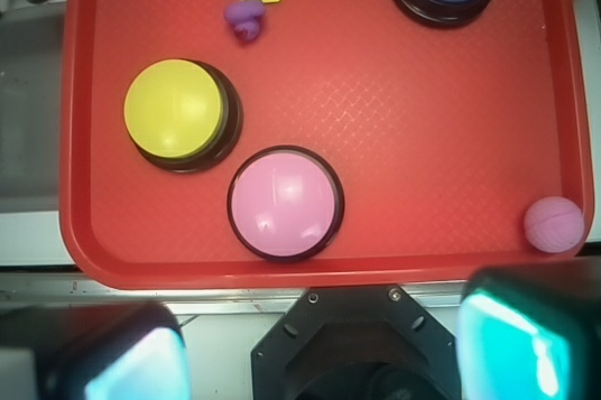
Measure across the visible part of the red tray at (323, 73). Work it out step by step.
Real size ≈ 43.7 cm
Edge pixels: (62, 103), (584, 103)
Size in the image = 584 − 62 = 522 px
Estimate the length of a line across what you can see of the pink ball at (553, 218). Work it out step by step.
Real size ≈ 4.4 cm
Edge pixels: (553, 196), (553, 253)
Size in the image = 253 − 196 = 57 px
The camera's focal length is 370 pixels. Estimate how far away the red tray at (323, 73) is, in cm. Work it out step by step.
Distance = focal length × real size ÷ size in the image = 370 × 43.7 ÷ 522 = 31.0 cm
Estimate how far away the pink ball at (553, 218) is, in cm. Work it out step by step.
Distance = focal length × real size ÷ size in the image = 370 × 4.4 ÷ 57 = 28.6 cm
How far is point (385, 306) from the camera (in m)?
0.284
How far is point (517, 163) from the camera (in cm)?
30.8
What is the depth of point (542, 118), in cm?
31.2
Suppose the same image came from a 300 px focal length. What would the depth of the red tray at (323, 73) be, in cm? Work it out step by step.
Distance = focal length × real size ÷ size in the image = 300 × 43.7 ÷ 522 = 25.1 cm
